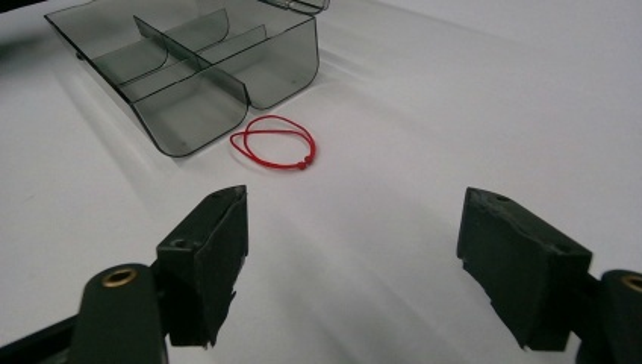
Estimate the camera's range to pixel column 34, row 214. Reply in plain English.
It's roughly 7.0 inches from the lens.
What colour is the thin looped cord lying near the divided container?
Red
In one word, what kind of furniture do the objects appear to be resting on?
Table
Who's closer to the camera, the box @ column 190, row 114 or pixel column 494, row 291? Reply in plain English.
Pixel column 494, row 291 is closer.
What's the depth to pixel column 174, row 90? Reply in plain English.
I'd say 6.6 inches.
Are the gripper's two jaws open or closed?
Open
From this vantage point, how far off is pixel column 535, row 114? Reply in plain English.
That's 7.6 inches.
